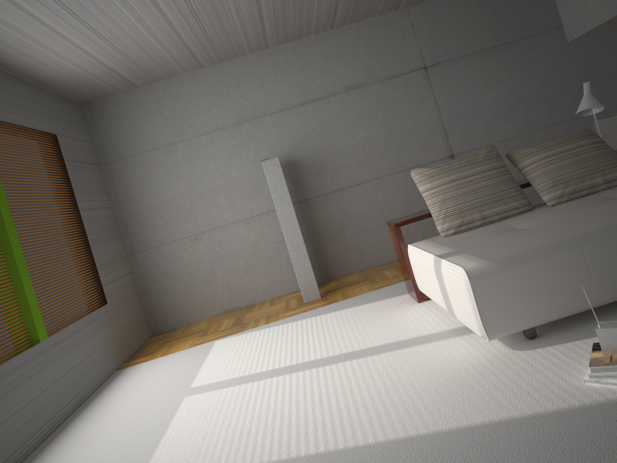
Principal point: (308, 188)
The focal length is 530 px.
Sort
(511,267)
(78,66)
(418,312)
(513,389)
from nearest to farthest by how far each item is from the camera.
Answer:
(513,389), (511,267), (418,312), (78,66)

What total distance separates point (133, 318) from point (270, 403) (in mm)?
3639

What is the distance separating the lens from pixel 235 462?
2.68 m

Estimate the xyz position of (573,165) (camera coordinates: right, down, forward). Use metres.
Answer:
(2.14, -0.19, 4.29)

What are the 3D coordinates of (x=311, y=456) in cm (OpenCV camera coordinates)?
(2, 126, 251)

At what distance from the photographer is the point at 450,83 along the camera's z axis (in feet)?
23.1

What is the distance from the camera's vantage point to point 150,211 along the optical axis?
6.92 m

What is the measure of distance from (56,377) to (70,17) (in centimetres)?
297

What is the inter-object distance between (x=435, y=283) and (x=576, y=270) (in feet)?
3.25

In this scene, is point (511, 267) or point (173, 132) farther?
point (173, 132)

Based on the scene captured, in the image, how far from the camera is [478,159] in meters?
4.54

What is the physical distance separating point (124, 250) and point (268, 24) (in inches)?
133

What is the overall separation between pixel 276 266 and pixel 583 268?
4.44m

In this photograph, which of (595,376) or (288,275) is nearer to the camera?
(595,376)

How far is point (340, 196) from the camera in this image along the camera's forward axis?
6979 mm

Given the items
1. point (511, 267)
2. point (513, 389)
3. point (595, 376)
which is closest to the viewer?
point (595, 376)

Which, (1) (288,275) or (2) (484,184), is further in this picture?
(1) (288,275)

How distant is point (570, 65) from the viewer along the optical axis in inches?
278

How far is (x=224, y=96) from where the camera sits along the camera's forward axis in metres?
6.96

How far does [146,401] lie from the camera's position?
4.17 m

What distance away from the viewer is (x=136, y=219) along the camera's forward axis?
272 inches

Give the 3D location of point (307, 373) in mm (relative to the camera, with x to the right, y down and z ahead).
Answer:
(-6, 1272, 3673)

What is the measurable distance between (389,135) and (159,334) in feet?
12.9
